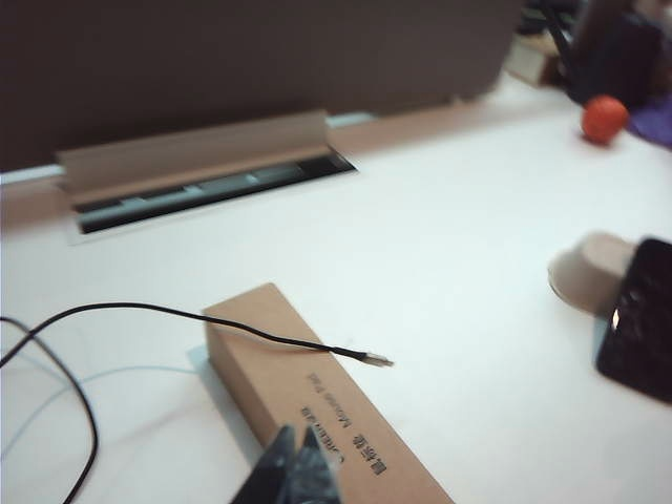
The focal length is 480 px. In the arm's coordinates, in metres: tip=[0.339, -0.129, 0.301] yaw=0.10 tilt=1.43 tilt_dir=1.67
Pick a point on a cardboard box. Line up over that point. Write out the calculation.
Cardboard box: pixel (280, 383)
Spot straight below the gripper: below the image
Error right in the image ≈ -0.029 m
Error up in the image ≈ 0.165 m
Image right, in the arm's axes = (cos(yaw), sin(yaw)) = (cos(0.10), sin(0.10)) = (0.995, 0.100)
Image up, in the arm's axes = (-sin(yaw), cos(yaw)) = (-0.100, 0.995)
Move = error right · image right + error up · image up = -0.029 · (0.995, 0.100) + 0.165 · (-0.100, 0.995) = (-0.045, 0.161) m
New position = tip + move = (0.339, -0.129) + (-0.045, 0.161) = (0.294, 0.032) m
Length of the move = √((-0.045)² + 0.161²) = 0.167 m
Already lined up (within 0.02 m)? 0.167 ≥ 0.02, so no
